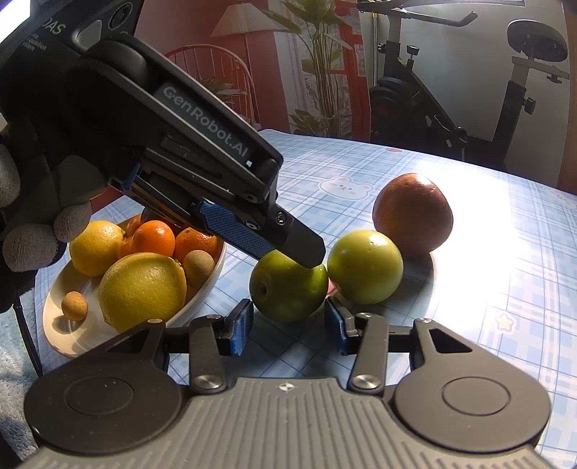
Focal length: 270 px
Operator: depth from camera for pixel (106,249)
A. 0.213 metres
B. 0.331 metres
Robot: A
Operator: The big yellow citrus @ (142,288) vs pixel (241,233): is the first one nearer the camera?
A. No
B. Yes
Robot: B
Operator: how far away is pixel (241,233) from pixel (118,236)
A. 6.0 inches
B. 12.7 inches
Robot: A
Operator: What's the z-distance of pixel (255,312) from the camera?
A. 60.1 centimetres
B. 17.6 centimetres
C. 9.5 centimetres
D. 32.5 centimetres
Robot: B
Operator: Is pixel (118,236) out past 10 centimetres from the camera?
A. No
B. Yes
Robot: B
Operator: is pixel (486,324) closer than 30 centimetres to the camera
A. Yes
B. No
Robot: A
